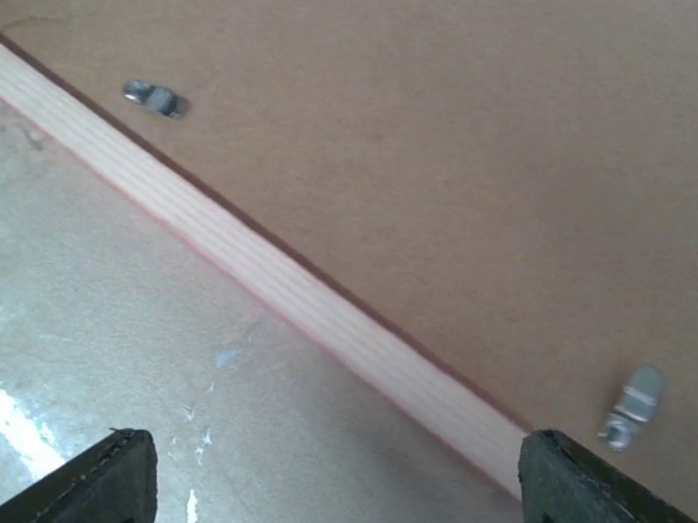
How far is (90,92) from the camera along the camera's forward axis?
187mm

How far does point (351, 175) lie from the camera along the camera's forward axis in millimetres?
176

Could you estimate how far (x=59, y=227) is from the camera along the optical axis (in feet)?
0.579

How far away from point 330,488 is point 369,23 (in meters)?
0.152

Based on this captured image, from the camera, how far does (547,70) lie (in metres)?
0.184

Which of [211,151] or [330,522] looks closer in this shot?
[330,522]

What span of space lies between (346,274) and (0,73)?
0.473ft

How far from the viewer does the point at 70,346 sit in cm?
16.6

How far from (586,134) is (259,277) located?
11.4cm

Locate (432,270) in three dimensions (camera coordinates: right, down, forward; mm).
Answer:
(25, 3, 167)

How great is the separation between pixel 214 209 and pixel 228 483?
8.4 cm

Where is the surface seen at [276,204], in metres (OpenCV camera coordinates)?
(-0.023, -0.018, 0.174)

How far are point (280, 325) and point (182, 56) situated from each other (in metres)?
0.100

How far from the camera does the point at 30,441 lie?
0.158 metres

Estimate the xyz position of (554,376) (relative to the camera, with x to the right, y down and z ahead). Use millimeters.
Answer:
(59, 33, 159)

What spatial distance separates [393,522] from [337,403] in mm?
36

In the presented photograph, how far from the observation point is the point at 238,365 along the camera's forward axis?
0.537 ft

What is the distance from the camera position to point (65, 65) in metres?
0.190

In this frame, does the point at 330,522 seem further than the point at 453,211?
No

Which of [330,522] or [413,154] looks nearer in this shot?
[330,522]

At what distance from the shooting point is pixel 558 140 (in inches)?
6.99
